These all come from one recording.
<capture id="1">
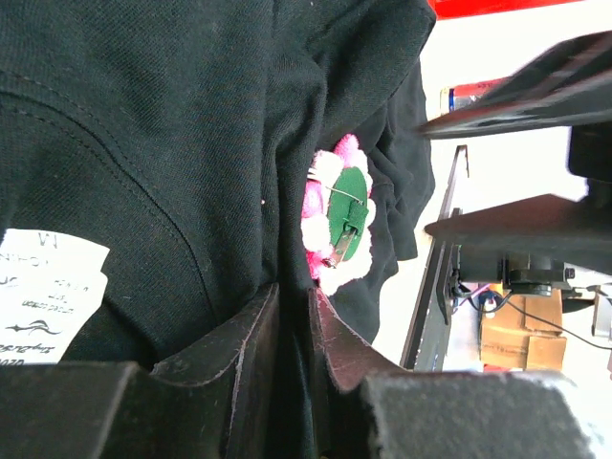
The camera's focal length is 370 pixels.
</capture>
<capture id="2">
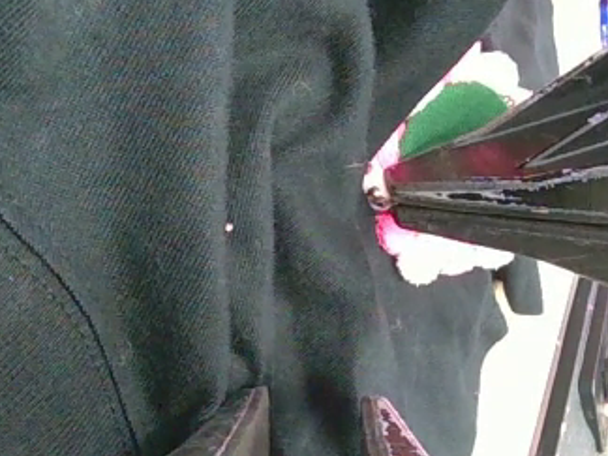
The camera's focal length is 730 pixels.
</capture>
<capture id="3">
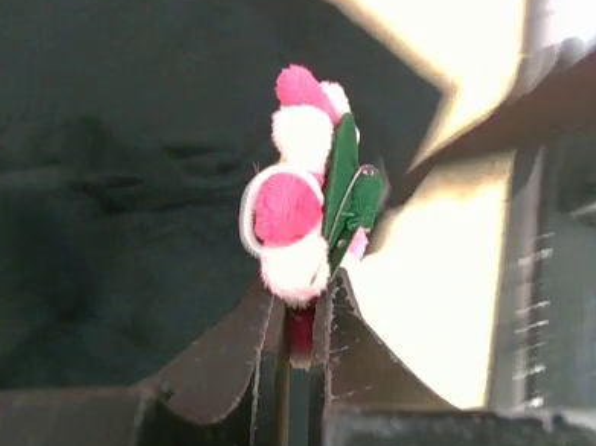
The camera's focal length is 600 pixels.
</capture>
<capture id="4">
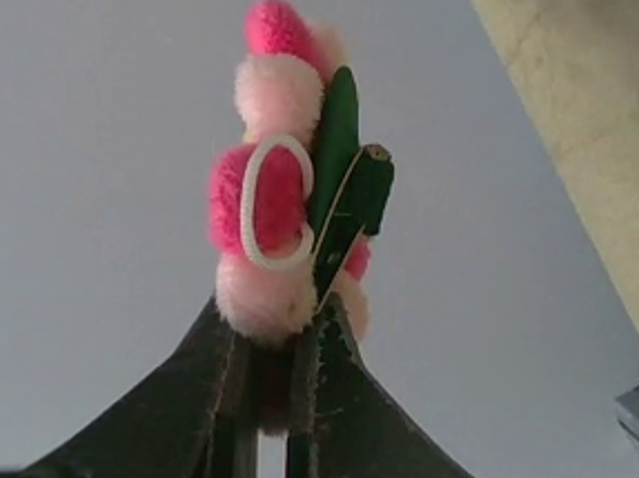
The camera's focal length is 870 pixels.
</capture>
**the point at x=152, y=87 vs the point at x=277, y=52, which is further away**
the point at x=152, y=87

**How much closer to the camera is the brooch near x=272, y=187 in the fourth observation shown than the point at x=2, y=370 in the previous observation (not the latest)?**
13.2 centimeters

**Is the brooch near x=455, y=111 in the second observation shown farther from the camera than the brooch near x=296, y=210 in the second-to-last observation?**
yes

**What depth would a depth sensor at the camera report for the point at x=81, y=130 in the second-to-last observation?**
27.9 centimeters

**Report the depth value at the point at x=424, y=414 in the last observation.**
29.6 centimeters

